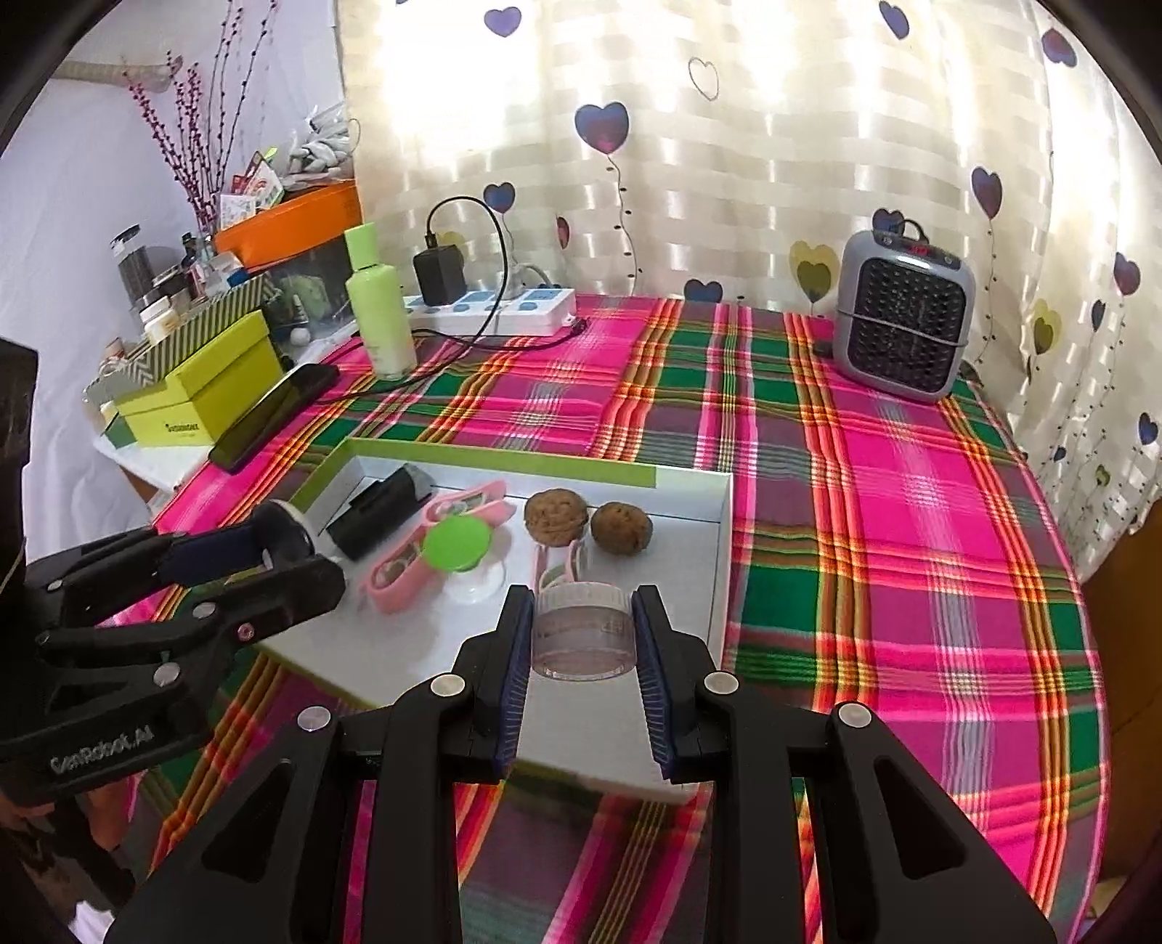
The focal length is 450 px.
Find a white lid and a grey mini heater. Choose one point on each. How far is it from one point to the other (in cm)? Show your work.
White lid: at (566, 595), depth ≈ 10.9 cm
Grey mini heater: at (905, 293), depth ≈ 24.5 cm
Offset in the image plane ≈ 30.3 cm
Depth offset = 24.5 - 10.9 = 13.6 cm
Total distance = √(offset in the image plane² + depth offset²) = √(30.3² + 13.6²) = 33.2 cm
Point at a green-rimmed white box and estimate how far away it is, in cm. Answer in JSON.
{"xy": [582, 729], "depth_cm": 15.9}
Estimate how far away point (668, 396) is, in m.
0.320
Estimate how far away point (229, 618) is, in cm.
8.8
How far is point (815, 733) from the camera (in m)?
0.064
